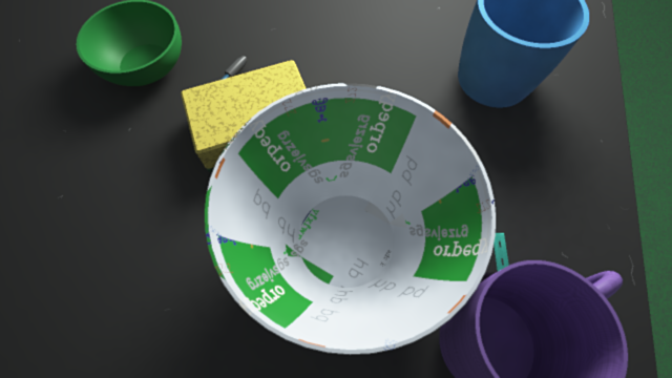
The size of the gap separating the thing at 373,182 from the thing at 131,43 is 14.8 cm.
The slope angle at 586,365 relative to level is 88 deg.
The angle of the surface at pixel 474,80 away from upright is 8 deg.
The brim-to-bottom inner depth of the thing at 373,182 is 8.5 cm.
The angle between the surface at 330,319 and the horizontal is 59 deg.
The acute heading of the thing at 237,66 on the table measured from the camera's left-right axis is 58 deg.
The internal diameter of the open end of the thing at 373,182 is 17.2 cm.
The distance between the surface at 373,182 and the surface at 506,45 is 14.8 cm.
